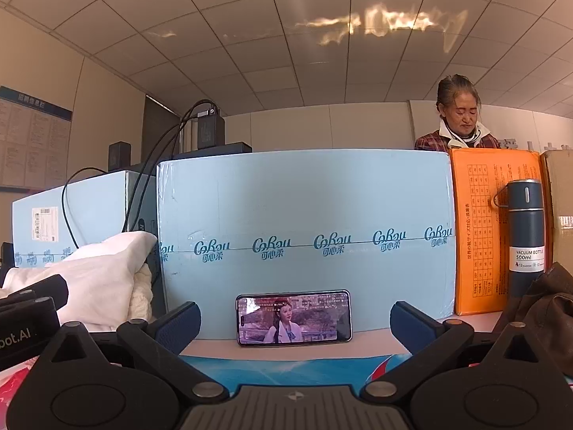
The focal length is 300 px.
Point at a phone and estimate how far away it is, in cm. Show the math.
Pixel: (311, 317)
Edge pixels: (237, 321), (350, 316)
Apparent size = sqrt((350 - 237)^2 + (321 - 316)^2) = 113 px
Real size: about 16.2 cm
Depth = focal length * real size / apparent size = 300 * 16.2 / 113 = 43.0 cm
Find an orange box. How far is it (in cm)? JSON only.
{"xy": [482, 173], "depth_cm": 42.7}
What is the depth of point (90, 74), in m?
2.09
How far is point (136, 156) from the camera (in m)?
3.05
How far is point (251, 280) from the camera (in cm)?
42.2
